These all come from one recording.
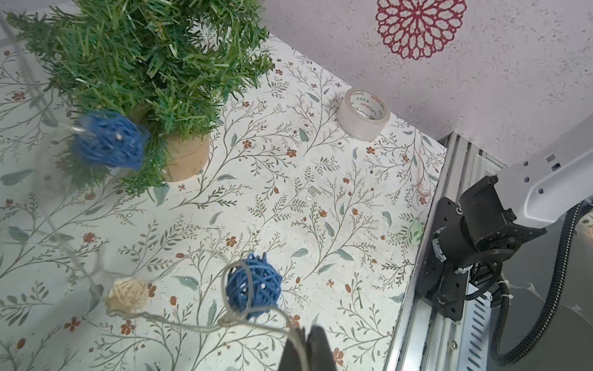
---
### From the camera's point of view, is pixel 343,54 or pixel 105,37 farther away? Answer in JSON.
{"result": "pixel 343,54"}

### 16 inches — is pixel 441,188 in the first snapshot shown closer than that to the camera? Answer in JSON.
{"result": false}

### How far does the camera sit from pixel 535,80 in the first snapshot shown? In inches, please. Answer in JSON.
{"result_in": 19.7}

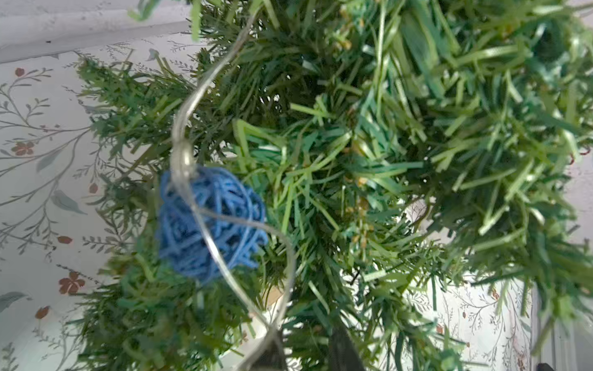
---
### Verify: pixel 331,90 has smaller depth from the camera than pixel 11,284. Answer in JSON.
{"result": true}

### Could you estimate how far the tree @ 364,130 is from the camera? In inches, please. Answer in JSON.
{"result_in": 3.4}

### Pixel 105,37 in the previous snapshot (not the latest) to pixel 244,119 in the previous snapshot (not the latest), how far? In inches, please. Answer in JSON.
{"result_in": 10.7}

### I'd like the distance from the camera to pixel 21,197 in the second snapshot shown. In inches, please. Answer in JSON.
{"result_in": 9.7}

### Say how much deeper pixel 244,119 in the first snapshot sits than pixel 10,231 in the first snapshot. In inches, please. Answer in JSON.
{"result_in": 6.6}

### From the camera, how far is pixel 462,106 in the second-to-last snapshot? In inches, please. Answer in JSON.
{"result_in": 23.5}

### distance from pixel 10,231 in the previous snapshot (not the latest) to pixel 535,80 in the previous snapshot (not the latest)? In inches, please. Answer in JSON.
{"result_in": 32.5}

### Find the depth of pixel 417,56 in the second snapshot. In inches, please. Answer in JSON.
{"result_in": 3.0}

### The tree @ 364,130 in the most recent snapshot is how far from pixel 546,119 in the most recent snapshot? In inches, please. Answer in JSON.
{"result_in": 2.0}

